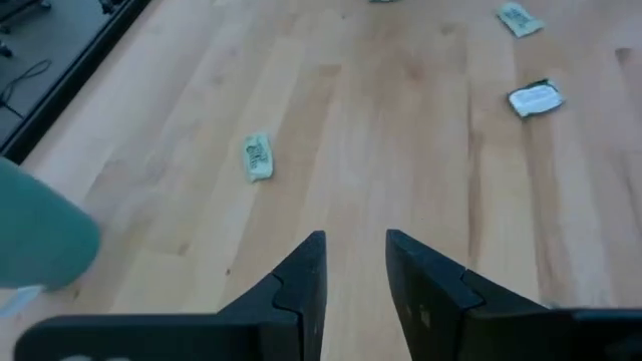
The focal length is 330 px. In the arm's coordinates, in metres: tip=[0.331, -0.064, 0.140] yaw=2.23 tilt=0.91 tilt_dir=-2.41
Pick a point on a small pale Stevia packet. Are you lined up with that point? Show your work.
Small pale Stevia packet: pixel (257, 151)
Going straight down, the gripper lands at: (358, 318)
Gap right in the image ≈ -0.093 m
Gap up in the image ≈ 0.161 m
Image right, in the arm's axes = (cos(yaw), sin(yaw)) = (cos(2.23), sin(2.23)) = (-0.612, 0.790)
Image up, in the arm's axes = (-sin(yaw), cos(yaw)) = (-0.790, -0.612)
Move = gap right * image right + gap up * image up = -0.093 * (-0.612, 0.790) + 0.161 * (-0.790, -0.612) = (-0.070, -0.172) m
Goal = tip + move = (0.331, -0.064) + (-0.070, -0.172) = (0.261, -0.236) m
Length of the move = sqrt((-0.070)^2 + (-0.172)^2) = 0.186 m
Lined up (within 0.02 m)? 0.186 >= 0.02, so no
